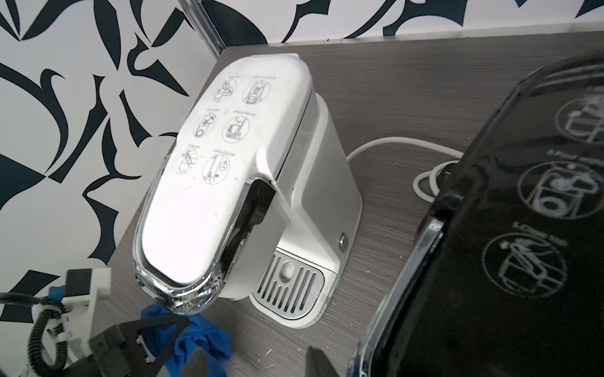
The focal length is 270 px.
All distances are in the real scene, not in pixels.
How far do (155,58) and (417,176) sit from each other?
0.582 meters

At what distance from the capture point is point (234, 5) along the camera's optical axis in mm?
592

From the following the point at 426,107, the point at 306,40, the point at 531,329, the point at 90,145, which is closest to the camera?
the point at 531,329

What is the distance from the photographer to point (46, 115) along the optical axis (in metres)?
0.431

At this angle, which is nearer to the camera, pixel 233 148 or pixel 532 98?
pixel 532 98

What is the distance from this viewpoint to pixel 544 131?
0.130 meters

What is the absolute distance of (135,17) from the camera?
0.533 metres

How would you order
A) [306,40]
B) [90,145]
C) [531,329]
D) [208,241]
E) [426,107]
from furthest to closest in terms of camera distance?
[306,40], [90,145], [426,107], [208,241], [531,329]

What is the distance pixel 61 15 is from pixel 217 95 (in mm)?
454

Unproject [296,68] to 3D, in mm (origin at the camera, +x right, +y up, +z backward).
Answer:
(-7, 87, -218)

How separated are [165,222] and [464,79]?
0.437m

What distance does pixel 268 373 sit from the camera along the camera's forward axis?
0.333 meters

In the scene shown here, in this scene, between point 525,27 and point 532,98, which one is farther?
point 525,27

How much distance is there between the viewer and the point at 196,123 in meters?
0.216

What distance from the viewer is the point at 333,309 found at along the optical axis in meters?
0.346

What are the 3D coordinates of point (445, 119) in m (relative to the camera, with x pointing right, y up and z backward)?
(0.191, 0.087, -0.411)

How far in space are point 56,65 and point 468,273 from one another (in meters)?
0.640

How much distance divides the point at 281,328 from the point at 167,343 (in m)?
0.146

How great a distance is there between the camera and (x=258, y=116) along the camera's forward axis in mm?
204

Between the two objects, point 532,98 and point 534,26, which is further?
point 534,26

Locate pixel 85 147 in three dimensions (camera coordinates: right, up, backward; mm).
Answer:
(-440, 79, -493)

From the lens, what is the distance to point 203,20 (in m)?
0.642

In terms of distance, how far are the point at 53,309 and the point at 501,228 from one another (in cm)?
36.5
